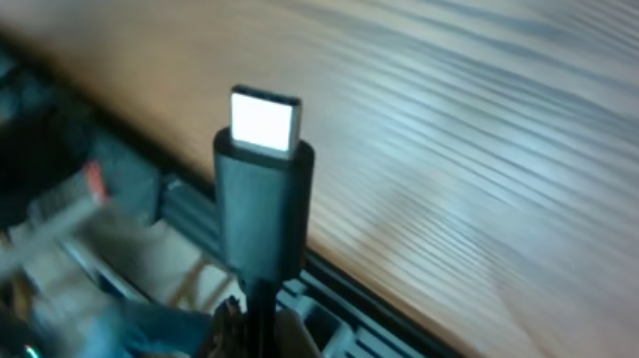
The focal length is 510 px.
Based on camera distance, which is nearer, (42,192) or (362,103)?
(362,103)

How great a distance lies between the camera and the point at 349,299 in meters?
0.345

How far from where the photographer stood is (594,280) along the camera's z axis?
260 mm

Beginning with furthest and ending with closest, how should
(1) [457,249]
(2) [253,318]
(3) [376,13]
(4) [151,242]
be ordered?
(4) [151,242] → (1) [457,249] → (3) [376,13] → (2) [253,318]

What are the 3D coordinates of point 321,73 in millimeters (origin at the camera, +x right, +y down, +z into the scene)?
(1, -58, 277)

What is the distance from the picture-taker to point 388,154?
0.283 metres

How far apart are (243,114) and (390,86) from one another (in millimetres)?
194

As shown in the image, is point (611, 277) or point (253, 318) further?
point (611, 277)

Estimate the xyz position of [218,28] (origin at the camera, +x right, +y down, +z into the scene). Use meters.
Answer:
(-0.061, -0.091, 0.296)

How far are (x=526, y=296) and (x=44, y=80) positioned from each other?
371 millimetres

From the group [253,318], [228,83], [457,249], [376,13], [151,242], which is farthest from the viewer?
[151,242]

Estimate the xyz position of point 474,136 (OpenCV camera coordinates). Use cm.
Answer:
(7.4, -2.1, 25.2)

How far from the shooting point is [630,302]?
0.257 meters

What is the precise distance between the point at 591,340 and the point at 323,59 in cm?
20.1

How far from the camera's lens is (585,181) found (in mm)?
237

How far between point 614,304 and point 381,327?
0.133 meters

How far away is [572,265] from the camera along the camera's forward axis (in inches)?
10.31

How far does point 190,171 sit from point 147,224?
0.068 m

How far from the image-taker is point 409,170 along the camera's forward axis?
28.1 cm

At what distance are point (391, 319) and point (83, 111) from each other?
27.1cm

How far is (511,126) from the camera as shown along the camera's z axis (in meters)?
0.240

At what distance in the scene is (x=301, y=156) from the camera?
0.078m

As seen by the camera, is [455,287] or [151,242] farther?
[151,242]
